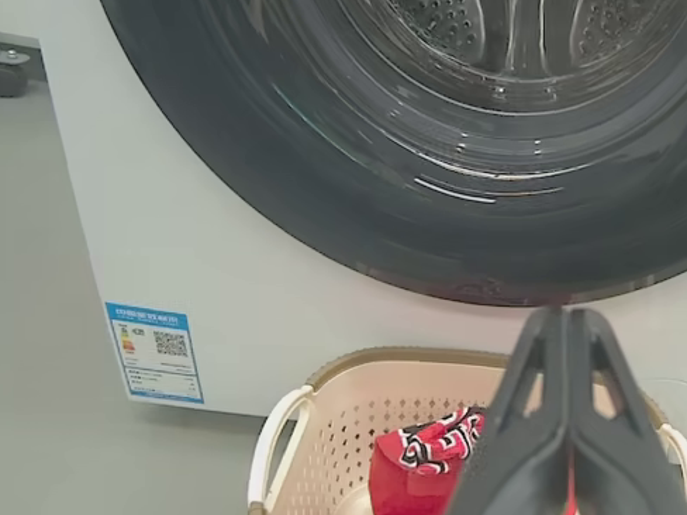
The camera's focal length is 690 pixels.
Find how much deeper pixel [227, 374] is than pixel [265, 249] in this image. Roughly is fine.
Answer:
About 90mm
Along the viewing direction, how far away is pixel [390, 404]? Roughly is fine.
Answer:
About 575mm
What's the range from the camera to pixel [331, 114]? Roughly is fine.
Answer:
About 468mm
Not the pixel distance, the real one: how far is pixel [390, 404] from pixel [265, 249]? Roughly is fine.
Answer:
About 155mm
